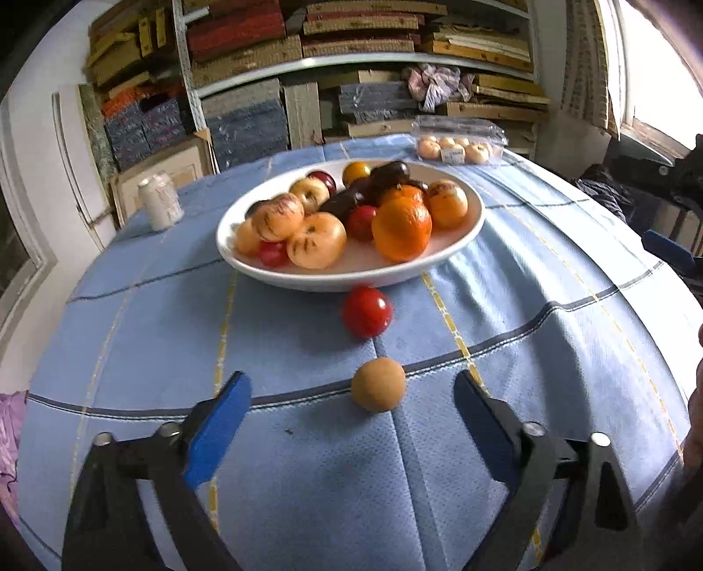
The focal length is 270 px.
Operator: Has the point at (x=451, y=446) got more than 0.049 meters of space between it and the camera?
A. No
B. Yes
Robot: B.
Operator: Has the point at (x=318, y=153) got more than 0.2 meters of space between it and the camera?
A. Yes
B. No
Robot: A.
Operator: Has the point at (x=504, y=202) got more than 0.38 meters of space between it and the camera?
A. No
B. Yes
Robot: A.
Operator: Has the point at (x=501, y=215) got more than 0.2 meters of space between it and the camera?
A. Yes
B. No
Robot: A.
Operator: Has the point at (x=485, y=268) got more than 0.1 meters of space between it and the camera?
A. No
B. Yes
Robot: B.
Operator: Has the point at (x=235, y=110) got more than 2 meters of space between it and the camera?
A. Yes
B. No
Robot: B.
